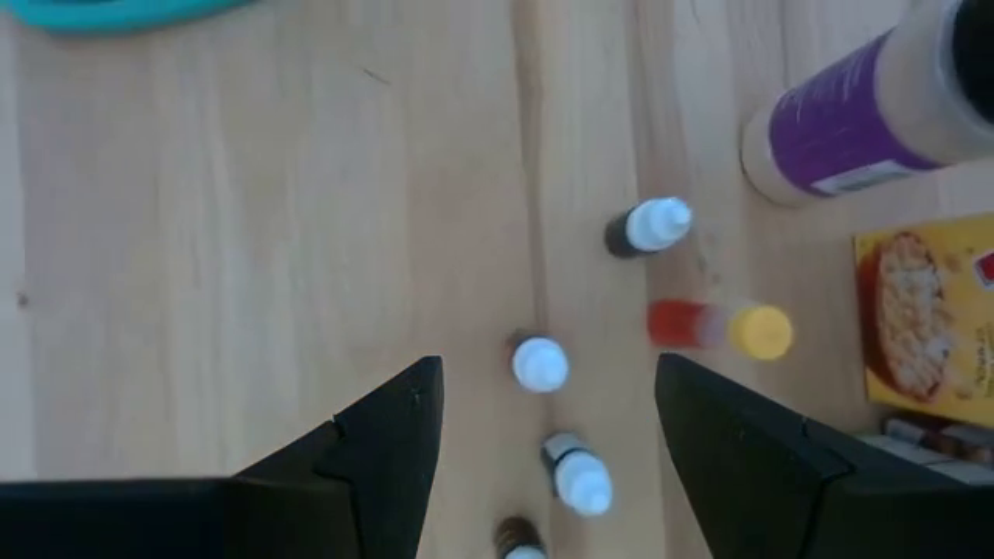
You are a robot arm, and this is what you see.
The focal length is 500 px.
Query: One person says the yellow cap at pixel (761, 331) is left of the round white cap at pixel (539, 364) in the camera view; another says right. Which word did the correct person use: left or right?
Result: right
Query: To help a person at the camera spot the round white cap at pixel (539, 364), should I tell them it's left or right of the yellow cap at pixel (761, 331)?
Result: left
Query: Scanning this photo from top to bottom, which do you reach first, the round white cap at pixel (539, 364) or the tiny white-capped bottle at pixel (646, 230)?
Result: the tiny white-capped bottle
